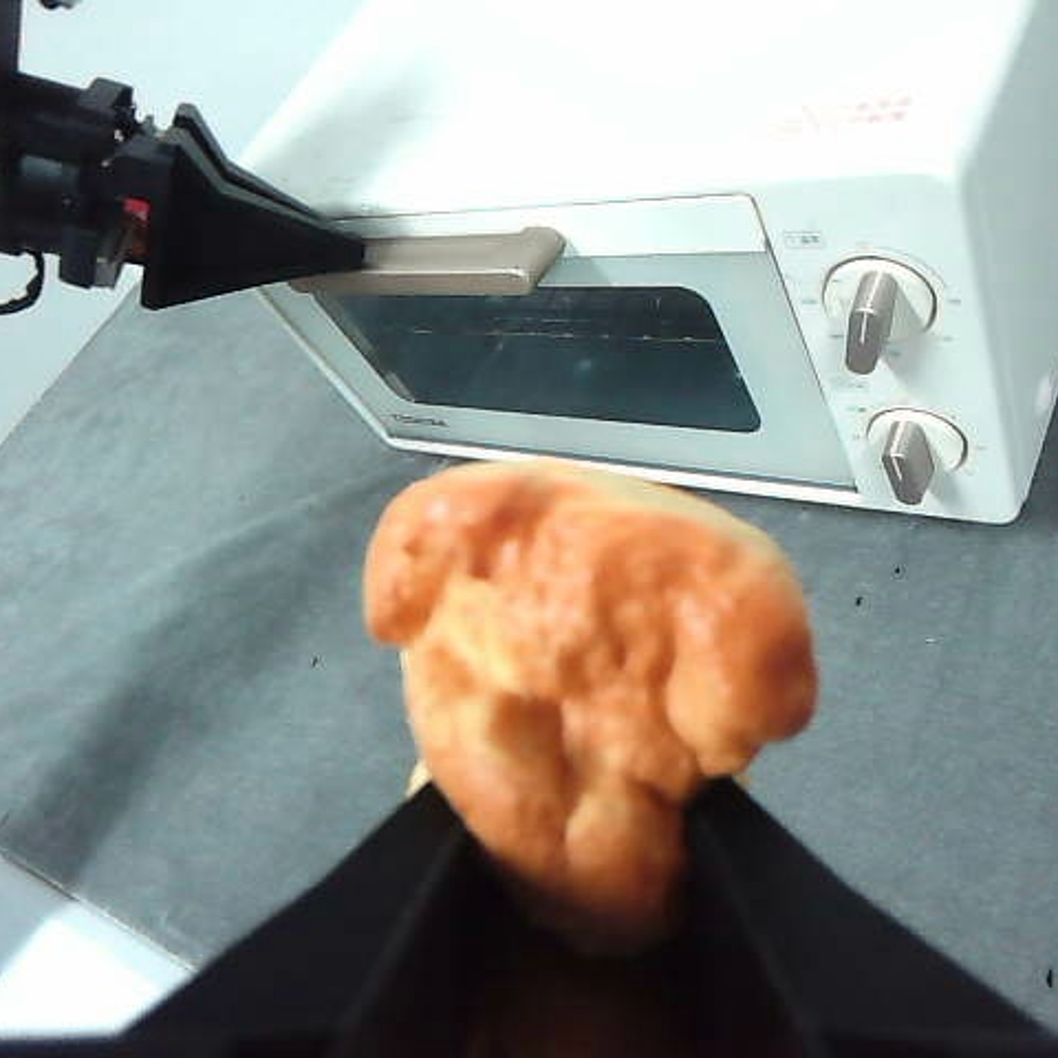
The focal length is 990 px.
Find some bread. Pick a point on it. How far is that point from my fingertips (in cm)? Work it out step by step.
Where the fingertips would meet: at (581, 764), depth ≈ 12.3 cm
Bread: at (602, 633), depth ≈ 9.1 cm
Forward = object depth − fingertip depth = 9.1 − 12.3 = -3.2 cm
Right of the fingertips ≈ 0.2 cm
Down from the fingertips ≈ -2.0 cm
Distance = √(forward² + right² + down²) = √((-3.2)² + 0.2² + (-2.0)²) = 3.8 cm
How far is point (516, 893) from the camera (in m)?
0.094
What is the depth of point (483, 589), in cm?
9.4
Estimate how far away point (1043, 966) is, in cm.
33.4
